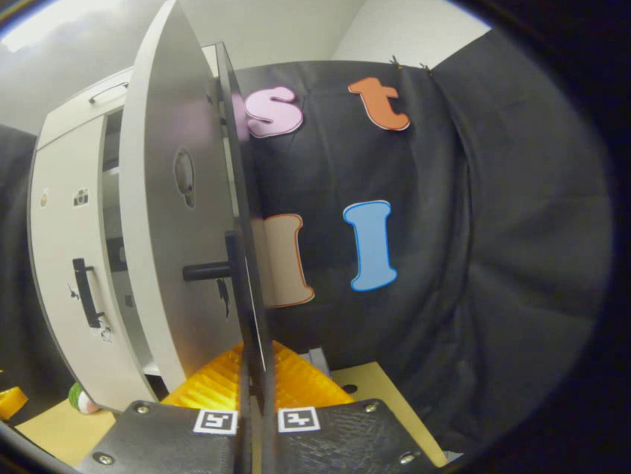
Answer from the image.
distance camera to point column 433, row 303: 0.803 m
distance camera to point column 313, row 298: 0.746 m
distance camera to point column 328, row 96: 0.741 m
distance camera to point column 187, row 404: 0.063 m
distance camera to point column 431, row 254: 0.776 m
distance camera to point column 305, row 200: 0.726 m
